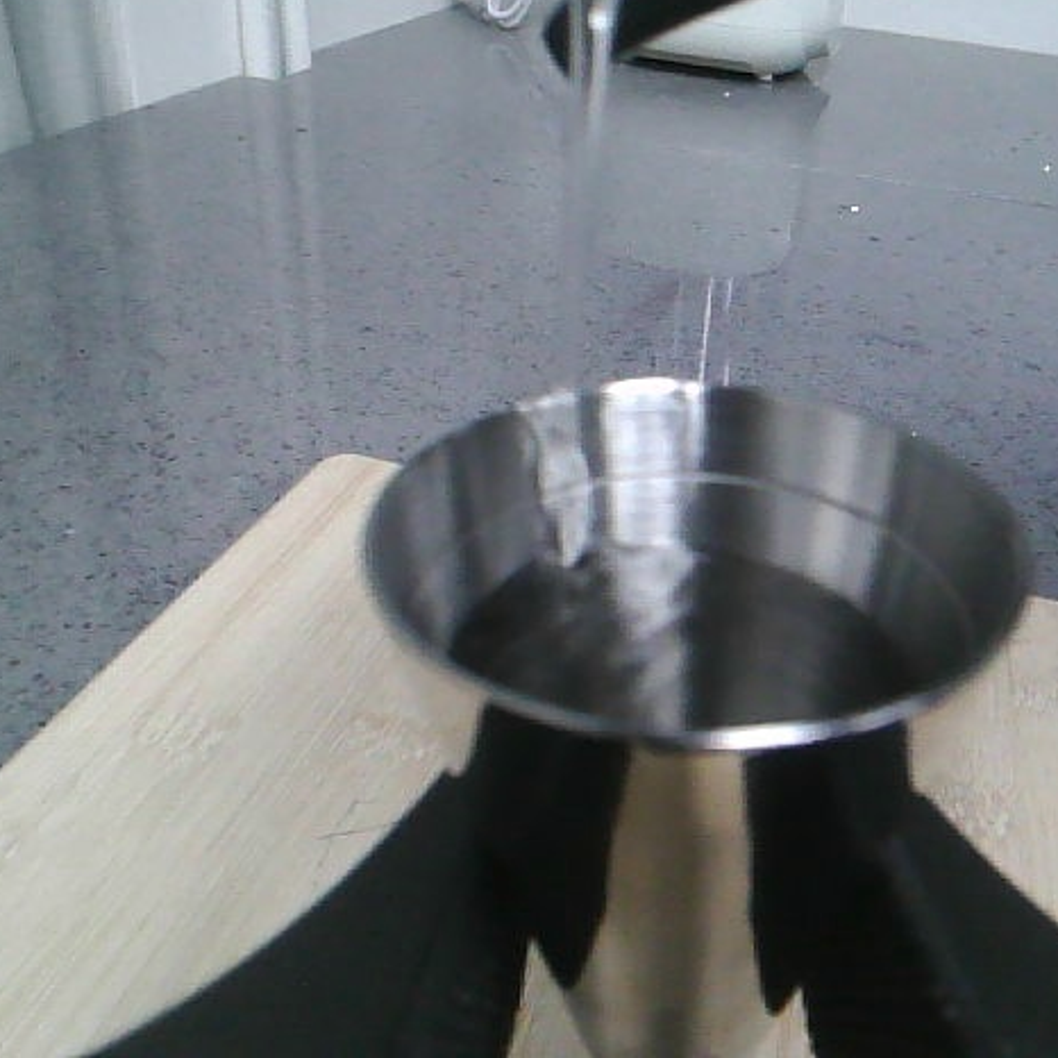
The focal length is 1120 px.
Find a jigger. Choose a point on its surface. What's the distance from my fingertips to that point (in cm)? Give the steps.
Where the fingertips would meet: pixel (671, 785), depth: about 11.6 cm
Jigger: pixel (698, 598), depth: about 10.7 cm
Forward = object depth - fingertip depth = 10.7 - 11.6 = -0.9 cm
Right of the fingertips: about 0.3 cm
Down from the fingertips: about -2.1 cm
Distance = sqrt(forward^2 + right^2 + down^2) = sqrt((-0.9)^2 + 0.3^2 + (-2.1)^2) = 2.3 cm
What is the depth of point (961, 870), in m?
0.08
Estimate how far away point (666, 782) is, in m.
0.07
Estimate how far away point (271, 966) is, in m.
0.07
